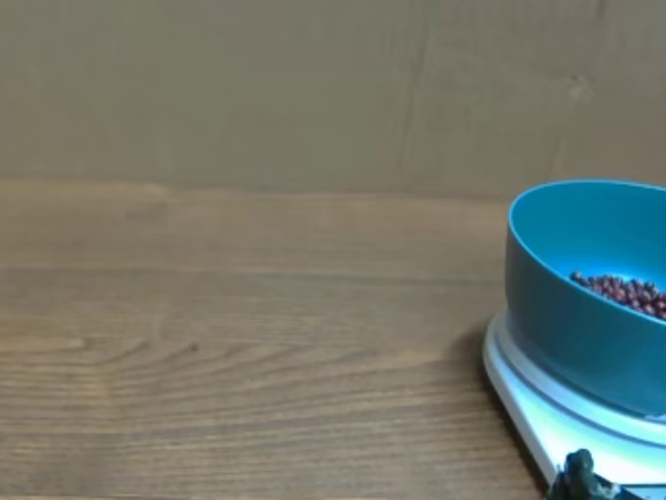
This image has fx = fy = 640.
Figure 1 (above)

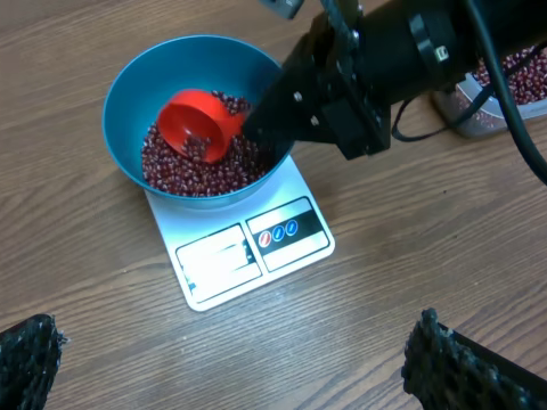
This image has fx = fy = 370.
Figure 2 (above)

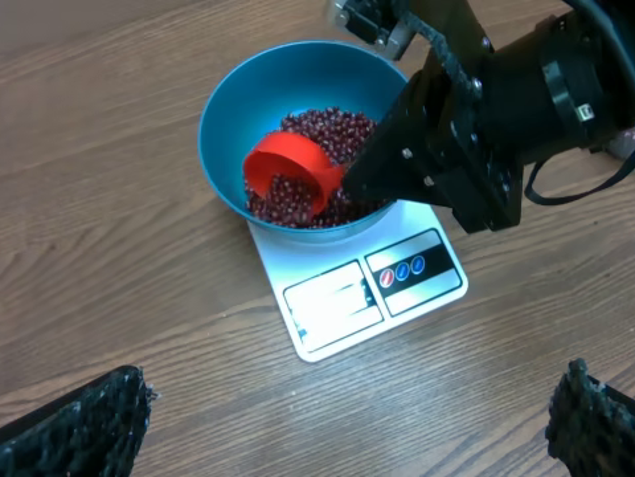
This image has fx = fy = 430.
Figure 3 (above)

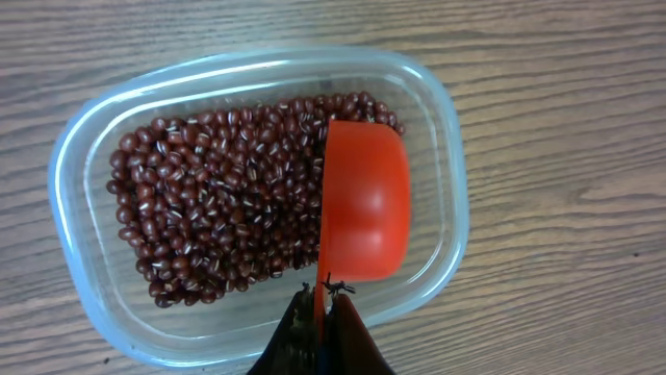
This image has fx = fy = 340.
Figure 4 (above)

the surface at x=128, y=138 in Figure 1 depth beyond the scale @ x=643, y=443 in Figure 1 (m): 0.252
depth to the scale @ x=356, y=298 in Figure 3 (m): 0.350
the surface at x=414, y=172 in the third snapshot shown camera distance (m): 0.237
